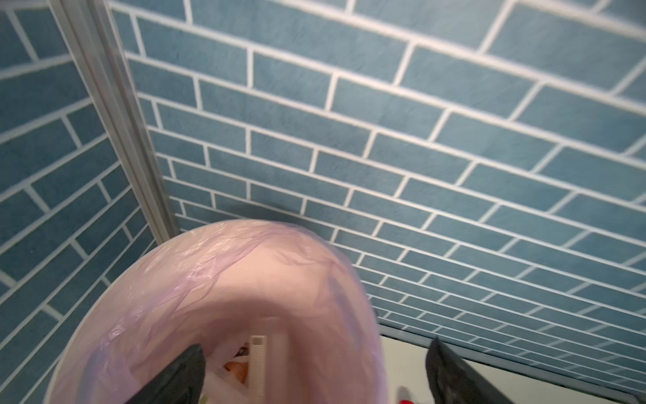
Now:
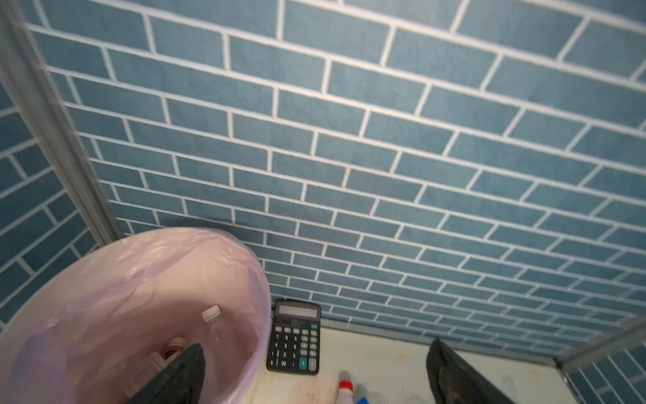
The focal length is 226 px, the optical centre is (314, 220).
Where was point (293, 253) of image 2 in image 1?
[362, 254]
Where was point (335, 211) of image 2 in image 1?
[432, 214]
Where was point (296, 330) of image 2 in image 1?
hidden
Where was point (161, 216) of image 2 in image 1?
[219, 200]
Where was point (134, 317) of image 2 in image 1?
[191, 315]
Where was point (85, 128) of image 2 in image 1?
[147, 88]
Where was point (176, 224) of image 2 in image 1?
[235, 210]
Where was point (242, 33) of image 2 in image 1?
out of view
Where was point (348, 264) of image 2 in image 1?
[425, 273]
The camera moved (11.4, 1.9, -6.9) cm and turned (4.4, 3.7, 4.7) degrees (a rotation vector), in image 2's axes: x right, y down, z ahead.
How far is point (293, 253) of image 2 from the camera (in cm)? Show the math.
Same point in image 1: (362, 254)
Lens distortion: small
Corrected for the turn = (362, 254) rotated by (-4.4, -3.7, -4.7) degrees = (351, 268)
Disparity in x = 351 − 293 = 58 px
Pixels from centre = 351 − 314 = 37 px
Depth = (focal length × move right − pixels from centre × move ahead) / disparity = (226 × 11.4 − 37 × (-6.9)) / 58 = (2576.4 − (-255.3)) / 58 = 2831.7 / 58 = 48.8 cm
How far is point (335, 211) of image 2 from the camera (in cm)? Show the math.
Same point in image 1: (432, 214)
Lens distortion: small
Corrected for the turn = (432, 214) rotated by (-4.4, -3.7, -4.7) degrees = (414, 223)
Disparity in x = 414 − 335 = 79 px
Pixels from centre = 414 − 314 = 100 px
Depth = (focal length × move right − pixels from centre × move ahead) / disparity = (226 × 11.4 − 100 × (-6.9)) / 79 = (2576.4 − (-690)) / 79 = 3266.4 / 79 = 41.3 cm
